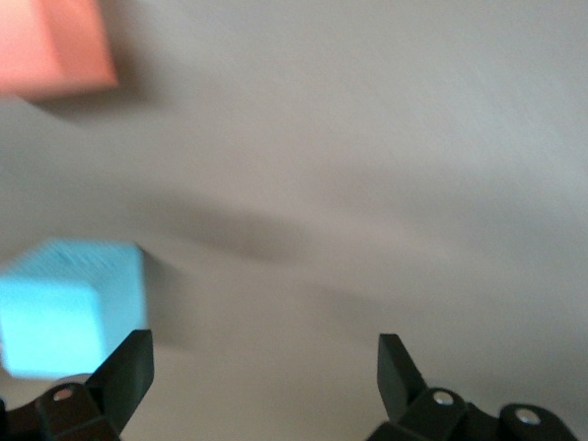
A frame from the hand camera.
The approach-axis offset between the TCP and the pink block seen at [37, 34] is 1.7 centimetres.
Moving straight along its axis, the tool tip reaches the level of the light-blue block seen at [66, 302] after 4.2 centimetres.
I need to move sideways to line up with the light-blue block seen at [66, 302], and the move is 11.1 centimetres to the left.
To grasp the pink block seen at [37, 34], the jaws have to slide left.
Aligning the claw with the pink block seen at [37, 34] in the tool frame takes 10.2 centimetres to the left and 13.9 centimetres up.
